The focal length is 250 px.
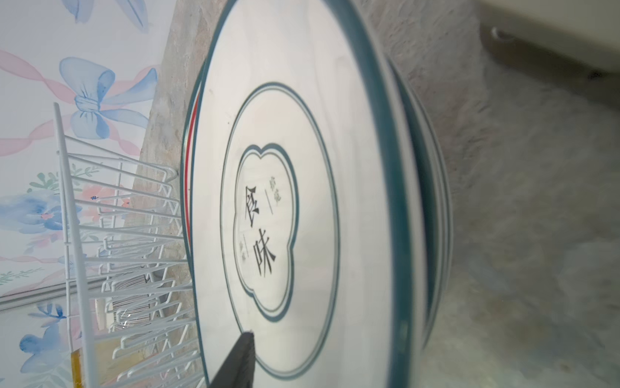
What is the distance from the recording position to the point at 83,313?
5.08 inches

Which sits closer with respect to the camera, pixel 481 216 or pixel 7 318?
pixel 481 216

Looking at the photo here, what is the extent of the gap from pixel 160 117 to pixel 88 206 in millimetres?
359

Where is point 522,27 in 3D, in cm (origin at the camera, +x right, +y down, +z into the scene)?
(5.3, -3.9, 6.8)

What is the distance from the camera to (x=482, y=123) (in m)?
0.101

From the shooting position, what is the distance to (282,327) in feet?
0.373

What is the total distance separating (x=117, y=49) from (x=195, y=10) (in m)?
0.165

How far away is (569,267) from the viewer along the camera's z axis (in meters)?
0.086

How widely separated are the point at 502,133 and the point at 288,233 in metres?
0.091

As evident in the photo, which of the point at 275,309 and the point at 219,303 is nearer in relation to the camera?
the point at 275,309

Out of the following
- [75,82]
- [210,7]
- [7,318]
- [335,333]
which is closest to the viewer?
[335,333]

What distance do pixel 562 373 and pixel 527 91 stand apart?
9.1 cm

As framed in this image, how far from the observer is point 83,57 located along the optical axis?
32.6 cm

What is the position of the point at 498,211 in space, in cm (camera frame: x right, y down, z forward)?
(7.0, 0.6, 9.8)

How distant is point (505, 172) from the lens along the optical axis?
3.80 inches

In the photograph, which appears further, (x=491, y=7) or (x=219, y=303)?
(x=219, y=303)

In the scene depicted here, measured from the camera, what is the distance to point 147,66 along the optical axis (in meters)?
0.373

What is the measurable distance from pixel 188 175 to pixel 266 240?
111 mm

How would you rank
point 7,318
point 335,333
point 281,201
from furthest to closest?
point 7,318
point 281,201
point 335,333

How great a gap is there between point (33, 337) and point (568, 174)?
1.107 meters

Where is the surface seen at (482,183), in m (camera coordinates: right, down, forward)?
(0.066, -0.004, 0.101)

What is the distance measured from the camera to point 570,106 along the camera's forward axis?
8.5 centimetres

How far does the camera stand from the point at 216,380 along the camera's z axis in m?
0.066
